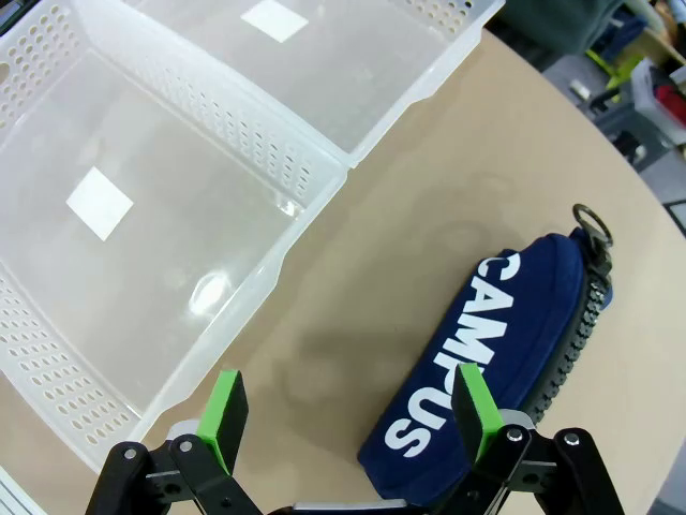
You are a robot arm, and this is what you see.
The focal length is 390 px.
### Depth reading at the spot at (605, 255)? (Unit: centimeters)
20.7 cm

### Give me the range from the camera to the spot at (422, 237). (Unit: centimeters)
27.8 cm

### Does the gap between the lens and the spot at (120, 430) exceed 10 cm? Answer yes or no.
Yes

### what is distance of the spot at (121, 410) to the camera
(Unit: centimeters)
21.4 cm

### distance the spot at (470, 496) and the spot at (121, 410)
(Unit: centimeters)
22.8 cm

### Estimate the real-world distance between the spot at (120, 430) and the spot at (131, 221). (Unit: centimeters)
14.1 cm

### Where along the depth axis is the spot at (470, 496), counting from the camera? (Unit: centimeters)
7.5 cm

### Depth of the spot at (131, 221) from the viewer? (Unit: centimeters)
24.4 cm

